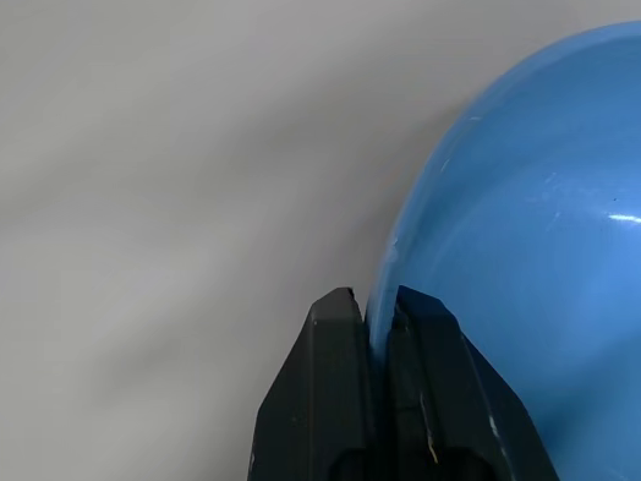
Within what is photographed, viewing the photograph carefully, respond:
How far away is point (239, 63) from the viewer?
0.453ft

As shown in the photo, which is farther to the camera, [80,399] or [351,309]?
[80,399]

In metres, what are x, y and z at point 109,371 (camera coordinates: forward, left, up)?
(0.115, 0.051, -0.032)

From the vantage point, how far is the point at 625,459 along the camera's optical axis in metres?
0.120

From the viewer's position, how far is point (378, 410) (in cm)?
7.0

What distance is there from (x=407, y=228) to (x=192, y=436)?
0.238 ft

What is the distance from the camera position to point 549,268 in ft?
0.394

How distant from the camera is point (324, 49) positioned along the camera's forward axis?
0.143 metres

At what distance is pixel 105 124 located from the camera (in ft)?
0.421

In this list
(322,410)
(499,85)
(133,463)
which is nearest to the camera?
(322,410)

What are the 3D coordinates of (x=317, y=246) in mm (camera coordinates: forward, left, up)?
(128, 1, -2)

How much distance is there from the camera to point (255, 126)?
0.135 meters

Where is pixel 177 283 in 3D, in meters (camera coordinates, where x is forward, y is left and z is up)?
(0.122, 0.036, -0.011)

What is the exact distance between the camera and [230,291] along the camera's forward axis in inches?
4.85

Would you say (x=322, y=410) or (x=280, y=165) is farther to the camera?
(x=280, y=165)

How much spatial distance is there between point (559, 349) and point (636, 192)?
4.5cm

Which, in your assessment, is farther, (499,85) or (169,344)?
(169,344)

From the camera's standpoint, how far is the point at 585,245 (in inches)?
4.82

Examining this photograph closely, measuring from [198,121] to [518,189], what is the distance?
0.085 meters

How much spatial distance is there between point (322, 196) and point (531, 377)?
0.231 feet

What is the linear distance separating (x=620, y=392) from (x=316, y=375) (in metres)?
0.098

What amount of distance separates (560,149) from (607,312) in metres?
0.045

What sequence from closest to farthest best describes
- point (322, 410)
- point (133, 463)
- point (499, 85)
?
1. point (322, 410)
2. point (499, 85)
3. point (133, 463)
